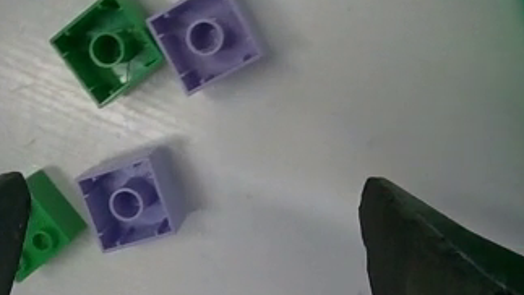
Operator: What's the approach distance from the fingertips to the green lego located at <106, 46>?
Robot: Approx. 9.4 centimeters.
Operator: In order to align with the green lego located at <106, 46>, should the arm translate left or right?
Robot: Left.
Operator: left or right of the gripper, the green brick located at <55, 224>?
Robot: Left.
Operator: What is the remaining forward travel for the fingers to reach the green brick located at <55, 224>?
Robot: Approx. 4.8 centimeters.
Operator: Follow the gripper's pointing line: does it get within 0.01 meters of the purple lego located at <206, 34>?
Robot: No.
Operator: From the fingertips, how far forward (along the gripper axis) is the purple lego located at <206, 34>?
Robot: Approx. 9.1 centimeters.
